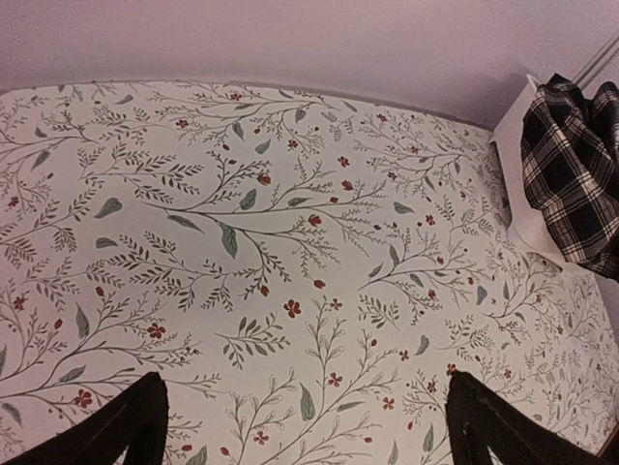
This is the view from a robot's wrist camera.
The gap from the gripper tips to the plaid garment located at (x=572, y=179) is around 44.9 centimetres.
